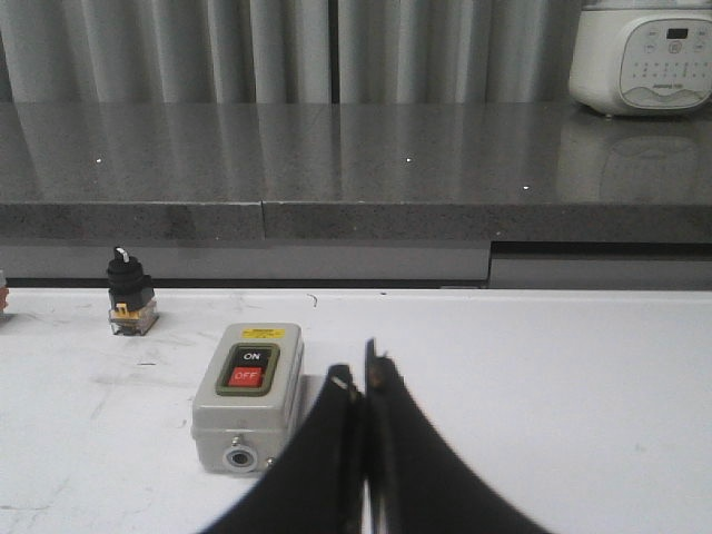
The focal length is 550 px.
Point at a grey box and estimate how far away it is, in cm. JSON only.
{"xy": [247, 394], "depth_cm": 32.8}
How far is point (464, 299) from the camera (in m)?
0.537
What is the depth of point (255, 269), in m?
0.569
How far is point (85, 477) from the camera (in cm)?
33.8
